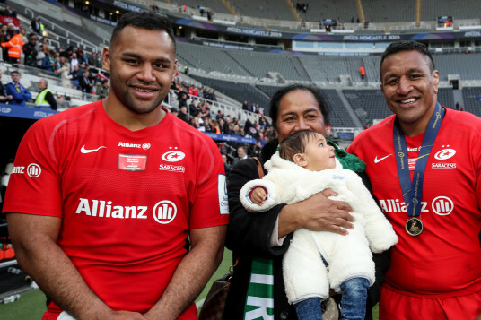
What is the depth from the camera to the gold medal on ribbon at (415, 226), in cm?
185.8
